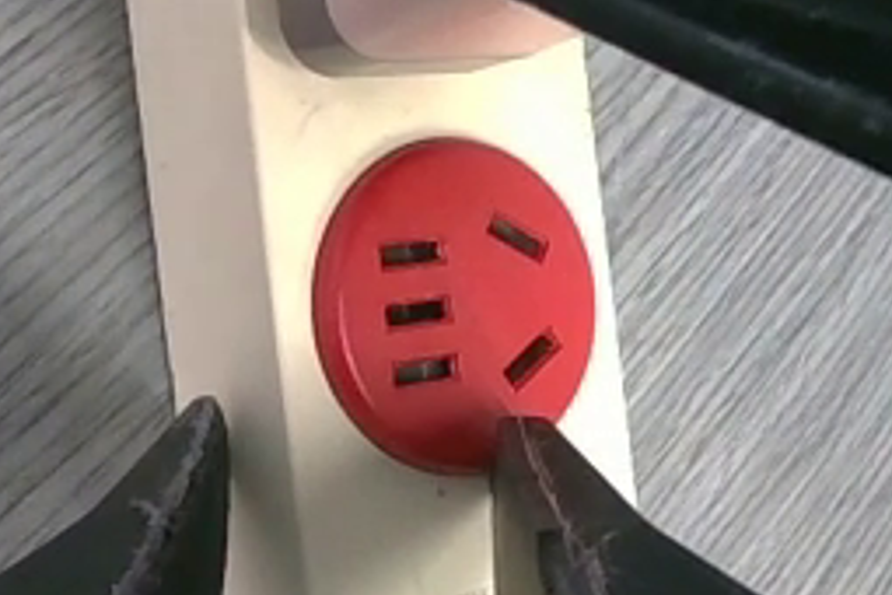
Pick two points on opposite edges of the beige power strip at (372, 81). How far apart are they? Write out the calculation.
Physical span: about 5.1 cm
Edges: (143, 109), (580, 57)
Span in the image = sqrt((580 - 143)^2 + (109 - 57)^2) = 440 px
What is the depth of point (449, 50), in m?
0.129
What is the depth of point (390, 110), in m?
0.147
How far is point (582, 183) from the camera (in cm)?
16.2
